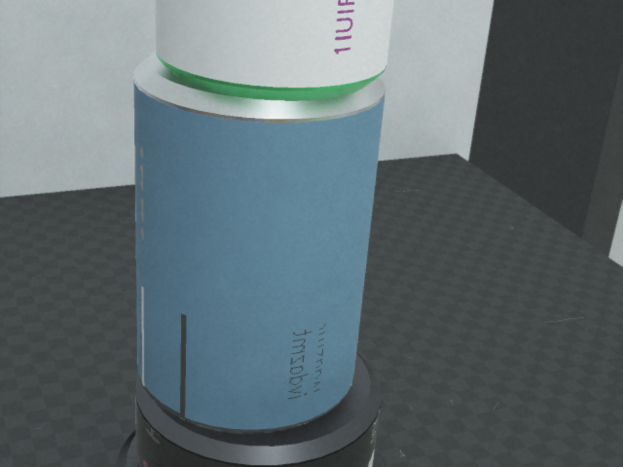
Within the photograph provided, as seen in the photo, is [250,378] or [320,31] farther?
[250,378]

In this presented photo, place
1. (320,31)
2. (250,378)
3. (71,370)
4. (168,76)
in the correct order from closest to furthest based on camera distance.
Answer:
(320,31) < (168,76) < (250,378) < (71,370)

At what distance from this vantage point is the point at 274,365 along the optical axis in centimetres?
27.6

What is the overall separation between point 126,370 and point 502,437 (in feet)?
0.58

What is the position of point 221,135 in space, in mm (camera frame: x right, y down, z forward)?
(-24, -26, 243)

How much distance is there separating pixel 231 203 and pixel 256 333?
0.137 feet

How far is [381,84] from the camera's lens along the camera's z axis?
27.1cm

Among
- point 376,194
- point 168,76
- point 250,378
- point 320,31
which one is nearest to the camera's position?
point 320,31

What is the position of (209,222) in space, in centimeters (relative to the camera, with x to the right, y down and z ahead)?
(-2.8, -0.3, 25.5)

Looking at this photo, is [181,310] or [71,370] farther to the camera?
[71,370]

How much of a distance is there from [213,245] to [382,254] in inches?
12.35

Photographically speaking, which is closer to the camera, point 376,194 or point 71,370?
point 71,370

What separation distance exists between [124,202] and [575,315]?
0.956 feet

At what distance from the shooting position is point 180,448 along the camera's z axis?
28.9cm

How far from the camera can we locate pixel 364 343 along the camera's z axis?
472 mm

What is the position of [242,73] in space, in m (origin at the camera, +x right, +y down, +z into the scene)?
(-0.017, -0.041, 0.235)

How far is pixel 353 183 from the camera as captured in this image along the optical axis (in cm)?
26.3

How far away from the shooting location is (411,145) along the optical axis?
710 millimetres

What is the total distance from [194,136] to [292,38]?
0.126ft

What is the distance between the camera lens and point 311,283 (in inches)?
10.54

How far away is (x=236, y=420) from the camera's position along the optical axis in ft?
0.93

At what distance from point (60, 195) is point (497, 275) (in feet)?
0.94

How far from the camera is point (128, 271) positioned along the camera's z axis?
1.710 feet
